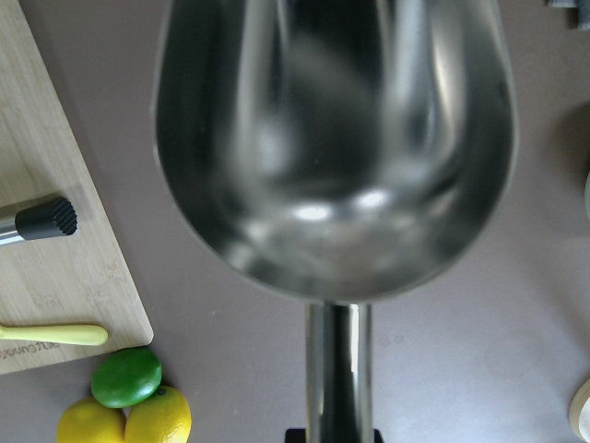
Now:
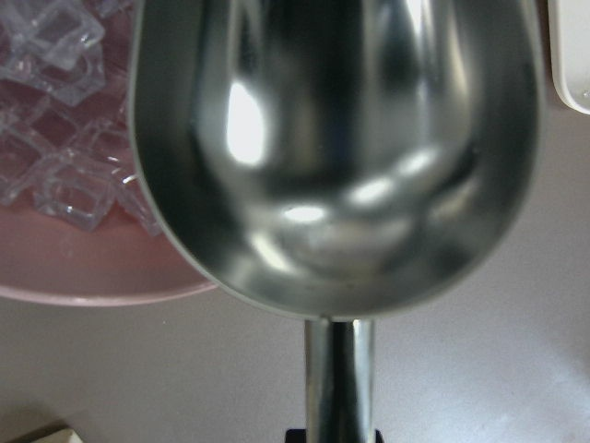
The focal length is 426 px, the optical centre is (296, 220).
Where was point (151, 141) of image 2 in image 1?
moved
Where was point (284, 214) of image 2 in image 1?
moved
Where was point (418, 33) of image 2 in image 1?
out of view
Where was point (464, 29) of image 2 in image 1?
out of view
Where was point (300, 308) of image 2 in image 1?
moved
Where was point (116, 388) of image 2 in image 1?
out of view
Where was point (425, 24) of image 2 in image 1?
out of view
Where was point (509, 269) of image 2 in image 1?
out of view
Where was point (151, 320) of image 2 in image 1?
out of view
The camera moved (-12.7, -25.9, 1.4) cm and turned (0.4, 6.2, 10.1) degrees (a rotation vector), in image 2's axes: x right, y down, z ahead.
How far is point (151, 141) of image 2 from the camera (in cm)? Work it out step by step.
In image 1: it moved, so can't triangulate
Depth ≈ 11.4 cm
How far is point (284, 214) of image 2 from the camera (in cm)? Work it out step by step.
In image 1: it moved, so can't triangulate
Depth ≈ 12.6 cm
